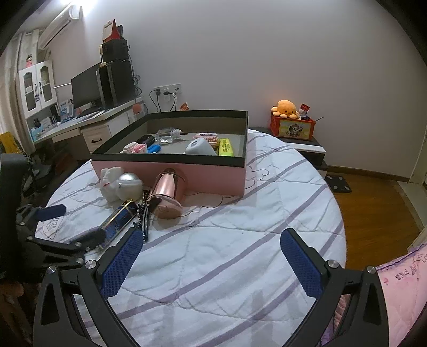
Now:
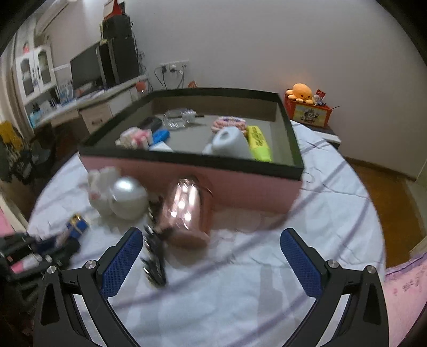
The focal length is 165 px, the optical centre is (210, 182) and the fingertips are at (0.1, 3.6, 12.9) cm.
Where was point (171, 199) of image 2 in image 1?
[157, 184]
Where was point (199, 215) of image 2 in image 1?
[174, 190]
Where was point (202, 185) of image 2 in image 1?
[177, 174]
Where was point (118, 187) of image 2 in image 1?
[123, 178]
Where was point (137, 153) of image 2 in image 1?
[135, 155]
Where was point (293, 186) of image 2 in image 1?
[238, 172]
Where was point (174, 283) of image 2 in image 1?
[156, 239]
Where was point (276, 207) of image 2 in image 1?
[232, 191]
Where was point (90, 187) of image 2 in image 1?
[102, 180]
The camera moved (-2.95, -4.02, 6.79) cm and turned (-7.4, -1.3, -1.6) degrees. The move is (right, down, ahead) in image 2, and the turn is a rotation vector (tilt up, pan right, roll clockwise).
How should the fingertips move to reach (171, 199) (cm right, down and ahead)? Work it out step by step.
Same point in image 1: (157, 184)
Lens distortion: small
With the camera's turn undone = (157, 184) rotated by (7.4, 1.3, 1.6) degrees = (161, 161)
Shift in y = 161 - 199 = -38 px
Pixels from centre = 161 - 182 = -21 px
Depth = (focal length * move down - pixels from centre * move ahead) / shift = (165 * (-4.02) - (-21) * 6.79) / (-38) = (-663.3 - (-142.59)) / (-38) = -520.71 / (-38) = 13.7 cm
Right of the camera = (x - centre x) * depth / focal length = (171 - 210) * 13.7 / 165 = -3.2 cm
Down from the camera = (y - centre y) * depth / focal length = (199 - 182) * 13.7 / 165 = 1.4 cm
Offset = (right, down, depth) - fingertips = (-3.2, 1.4, 13.7) - (0.1, 3.6, 12.9) = (-3.3, -2.2, 0.8) cm
Between the fingers? no
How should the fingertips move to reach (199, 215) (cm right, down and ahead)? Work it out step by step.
Same point in image 1: (174, 190)
Lens distortion: small
With the camera's turn undone = (174, 190) rotated by (7.4, 1.3, 1.6) degrees = (178, 168)
Shift in y = 168 - 215 = -47 px
Pixels from centre = 168 - 182 = -14 px
Depth = (focal length * move down - pixels from centre * move ahead) / shift = (165 * (-4.02) - (-14) * 6.79) / (-47) = (-663.3 - (-95.06)) / (-47) = -568.24 / (-47) = 12.1 cm
Right of the camera = (x - centre x) * depth / focal length = (199 - 210) * 12.1 / 165 = -0.8 cm
Down from the camera = (y - centre y) * depth / focal length = (215 - 182) * 12.1 / 165 = 2.4 cm
Offset = (right, down, depth) - fingertips = (-0.8, 2.4, 12.1) - (0.1, 3.6, 12.9) = (-0.9, -1.2, -0.8) cm
Between the fingers? maybe
